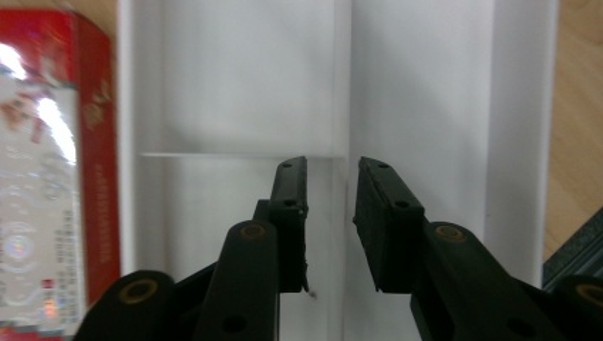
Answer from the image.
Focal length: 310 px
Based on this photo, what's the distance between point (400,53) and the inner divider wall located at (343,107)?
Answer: The distance is about 3.8 cm.
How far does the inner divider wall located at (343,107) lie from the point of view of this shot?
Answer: I'd say 13.8 cm.
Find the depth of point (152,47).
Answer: Looks like 13.1 cm.
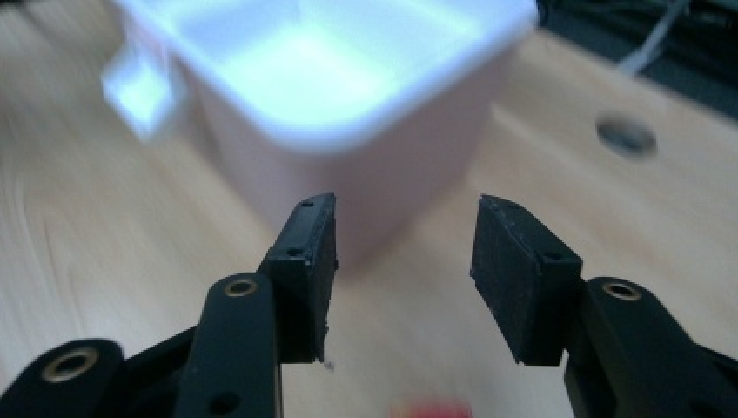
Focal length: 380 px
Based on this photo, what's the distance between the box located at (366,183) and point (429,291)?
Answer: The distance is about 9.1 cm.
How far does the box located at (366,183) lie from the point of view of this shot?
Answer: I'd say 18.5 cm.
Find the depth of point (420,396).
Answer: Looks like 20.2 cm.
